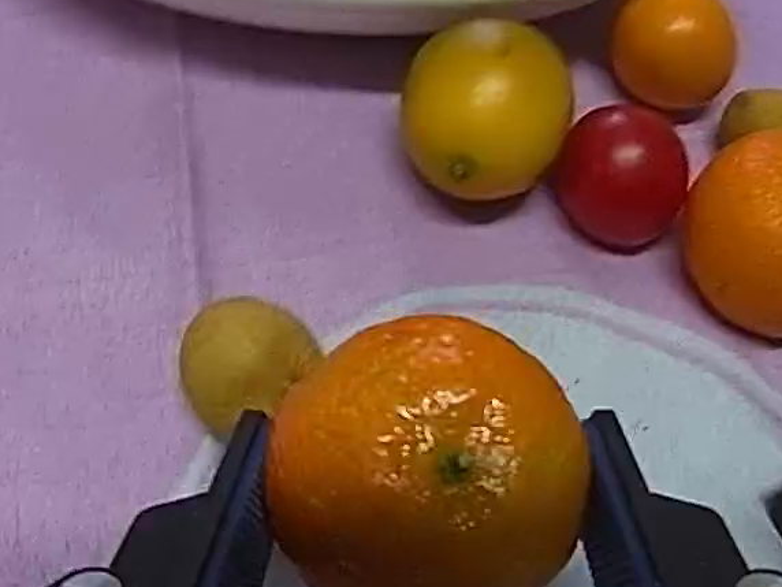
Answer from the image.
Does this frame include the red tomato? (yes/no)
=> Yes.
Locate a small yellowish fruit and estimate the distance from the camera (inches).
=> (241, 361), 5 in
